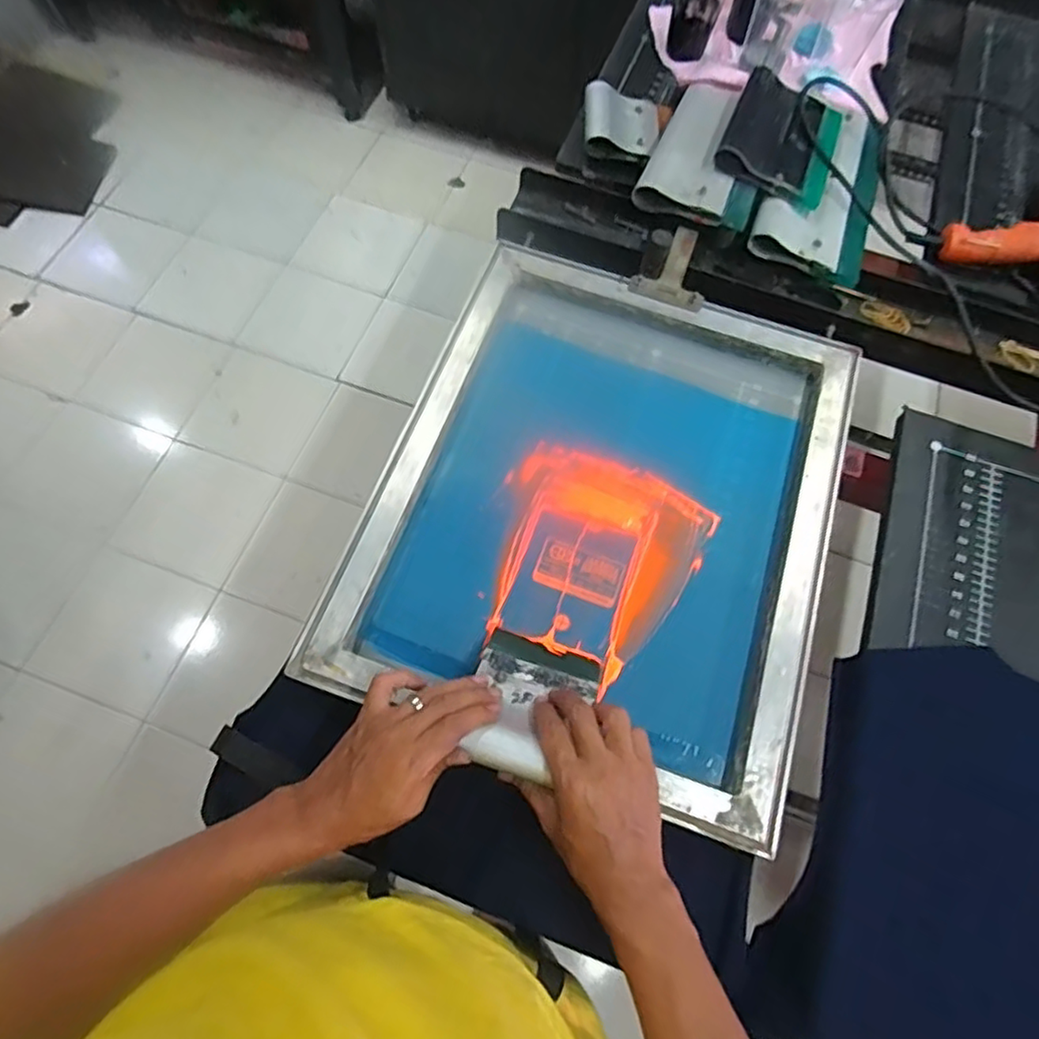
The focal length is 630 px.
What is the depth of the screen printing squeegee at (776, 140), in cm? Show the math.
Edges: (768, 68), (723, 173)
Physical span: about 13.6 cm
Span in pixels = sqrt((768 - 723)^2 + (173 - 68)^2) = 114 px
Distance = focal length * physical span / span in pixels = 630 * 13.6 / 114 = 75.2 cm
